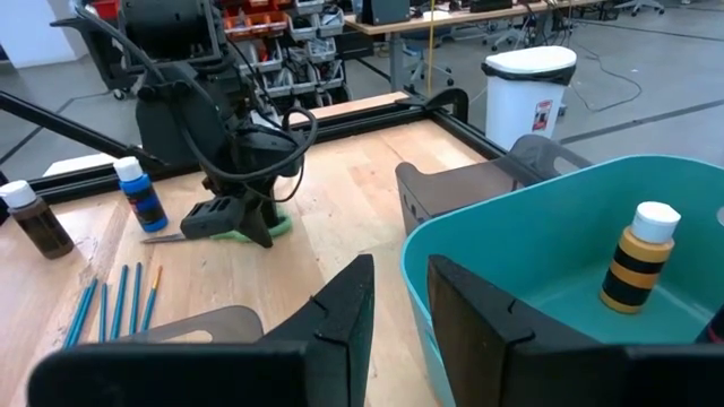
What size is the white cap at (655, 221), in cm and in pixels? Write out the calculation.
True span ≈ 3.1 cm
Endpoints: (648, 242), (661, 204)
Span in pixels = √((661 - 648)² + (242 - 204)²) = 40 px
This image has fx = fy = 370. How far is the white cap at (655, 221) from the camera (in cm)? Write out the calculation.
Depth = focal length · true span / span in pixels = 370 · 3.1 / 40 = 28.7 cm
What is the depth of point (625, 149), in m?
2.217
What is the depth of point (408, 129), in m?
0.682
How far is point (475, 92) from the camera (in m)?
3.208
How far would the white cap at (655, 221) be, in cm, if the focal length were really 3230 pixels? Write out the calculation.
Depth = focal length · true span / span in pixels = 3230 · 3.1 / 40 = 250.3 cm
